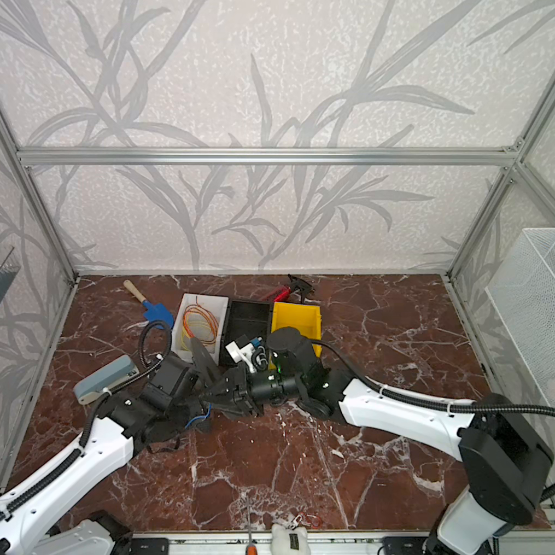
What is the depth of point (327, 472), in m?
0.86
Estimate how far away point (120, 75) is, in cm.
84.8
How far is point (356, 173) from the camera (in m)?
1.03
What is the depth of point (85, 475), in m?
0.49
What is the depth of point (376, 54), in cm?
82.4
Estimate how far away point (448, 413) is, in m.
0.50
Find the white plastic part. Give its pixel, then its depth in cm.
(290, 547), 73.5 cm
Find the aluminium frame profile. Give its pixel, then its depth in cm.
(466, 157), 96.2 cm
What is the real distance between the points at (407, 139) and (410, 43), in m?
0.21
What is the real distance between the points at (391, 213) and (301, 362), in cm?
68.6
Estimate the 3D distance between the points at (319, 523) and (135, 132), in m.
0.94
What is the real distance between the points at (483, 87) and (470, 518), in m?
0.85
